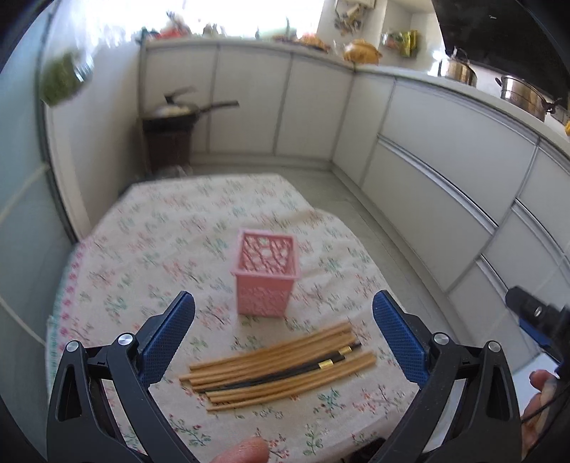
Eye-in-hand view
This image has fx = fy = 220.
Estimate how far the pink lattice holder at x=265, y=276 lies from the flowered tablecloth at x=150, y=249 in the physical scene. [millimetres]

Approximately 242 mm.

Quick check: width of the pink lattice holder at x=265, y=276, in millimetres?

Approximately 72 mm.

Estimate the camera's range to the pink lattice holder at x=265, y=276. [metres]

Approximately 0.236 m.

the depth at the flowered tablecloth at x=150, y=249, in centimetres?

Approximately 33.7 cm.

